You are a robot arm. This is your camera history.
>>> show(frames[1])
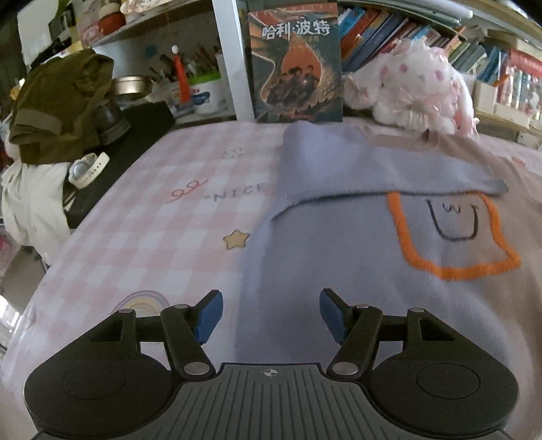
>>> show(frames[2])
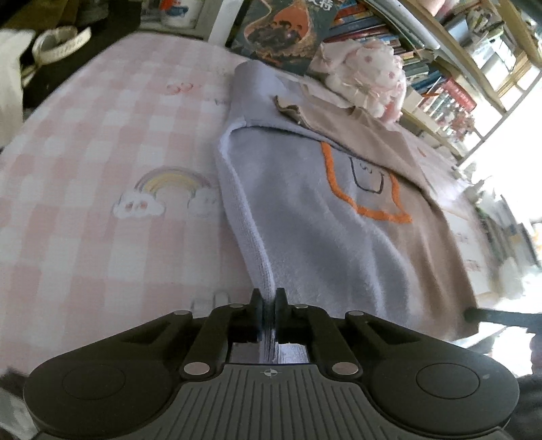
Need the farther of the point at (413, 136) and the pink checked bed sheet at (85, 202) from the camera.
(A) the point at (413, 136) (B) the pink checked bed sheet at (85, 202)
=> A
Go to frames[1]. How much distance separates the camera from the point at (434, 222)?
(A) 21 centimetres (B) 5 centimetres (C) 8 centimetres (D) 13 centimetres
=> A
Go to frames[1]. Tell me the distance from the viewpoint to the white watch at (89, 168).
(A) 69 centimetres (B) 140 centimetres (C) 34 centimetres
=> C
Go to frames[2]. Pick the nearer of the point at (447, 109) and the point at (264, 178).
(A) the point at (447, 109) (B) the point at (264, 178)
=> B
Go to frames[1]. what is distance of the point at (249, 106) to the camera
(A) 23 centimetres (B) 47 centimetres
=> B
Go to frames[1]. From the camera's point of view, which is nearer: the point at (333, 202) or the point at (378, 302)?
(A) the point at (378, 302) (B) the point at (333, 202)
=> A
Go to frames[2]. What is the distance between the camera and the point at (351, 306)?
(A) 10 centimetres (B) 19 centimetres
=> B
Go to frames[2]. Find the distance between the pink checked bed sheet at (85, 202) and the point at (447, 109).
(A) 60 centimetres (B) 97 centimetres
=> B
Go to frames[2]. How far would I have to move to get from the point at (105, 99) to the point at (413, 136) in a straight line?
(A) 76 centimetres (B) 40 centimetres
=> A
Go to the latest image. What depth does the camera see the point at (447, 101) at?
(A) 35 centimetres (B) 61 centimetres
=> B
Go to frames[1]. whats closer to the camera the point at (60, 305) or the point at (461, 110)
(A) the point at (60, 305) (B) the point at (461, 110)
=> A
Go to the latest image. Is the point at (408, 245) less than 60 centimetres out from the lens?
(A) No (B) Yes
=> B
